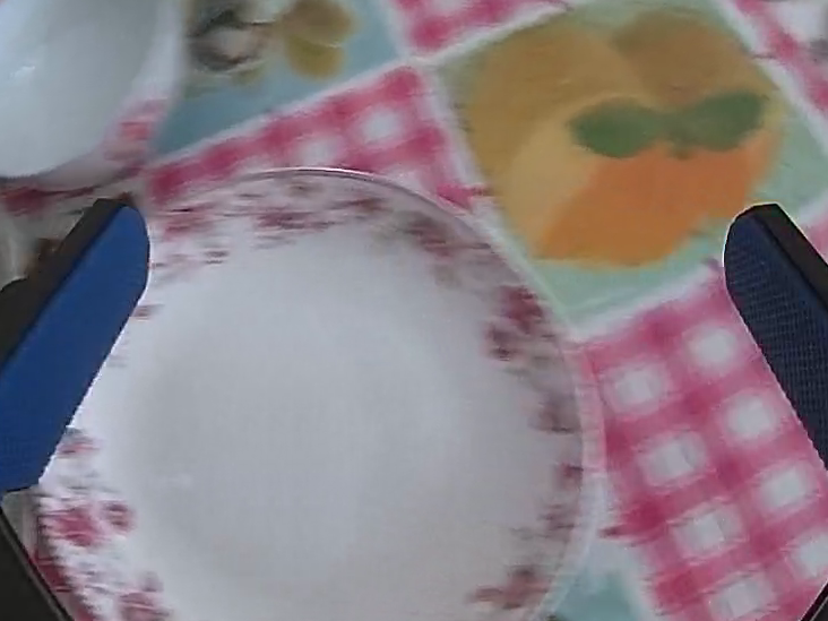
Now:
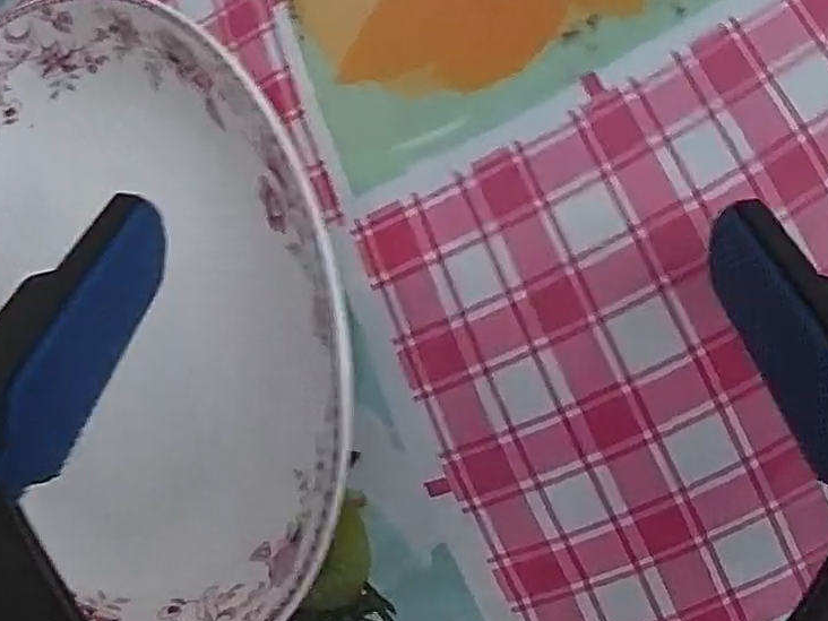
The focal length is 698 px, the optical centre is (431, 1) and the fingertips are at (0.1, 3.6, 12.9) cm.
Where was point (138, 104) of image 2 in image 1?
[358, 261]
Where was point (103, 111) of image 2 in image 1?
[319, 263]
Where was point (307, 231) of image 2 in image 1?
[550, 359]
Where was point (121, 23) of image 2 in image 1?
[370, 200]
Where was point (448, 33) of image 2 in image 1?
[616, 227]
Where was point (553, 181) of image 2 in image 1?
[689, 328]
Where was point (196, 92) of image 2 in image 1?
[430, 258]
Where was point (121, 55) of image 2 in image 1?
[355, 223]
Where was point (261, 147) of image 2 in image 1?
[502, 302]
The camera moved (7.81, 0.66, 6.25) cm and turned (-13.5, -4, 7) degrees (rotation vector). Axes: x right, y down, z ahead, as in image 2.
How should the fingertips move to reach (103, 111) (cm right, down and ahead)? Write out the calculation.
Same point in image 1: (319, 263)
Lens distortion: too large to triangulate
Depth by eye ≈ 17.5 cm
Right of the camera ≈ -9.0 cm
Down from the camera ≈ 3.0 cm
Offset = (right, down, depth) - fingertips = (-9.0, 3.0, 17.5) - (0.1, 3.6, 12.9) = (-9.1, -0.6, 4.6) cm
Between the fingers? no
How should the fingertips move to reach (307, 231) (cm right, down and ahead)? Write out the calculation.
Same point in image 1: (550, 359)
Lens distortion: too large to triangulate
Depth by eye ≈ 12.3 cm
Right of the camera ≈ -2.3 cm
Down from the camera ≈ 4.2 cm
Offset = (right, down, depth) - fingertips = (-2.3, 4.2, 12.3) - (0.1, 3.6, 12.9) = (-2.4, 0.6, -0.6) cm
Between the fingers? maybe
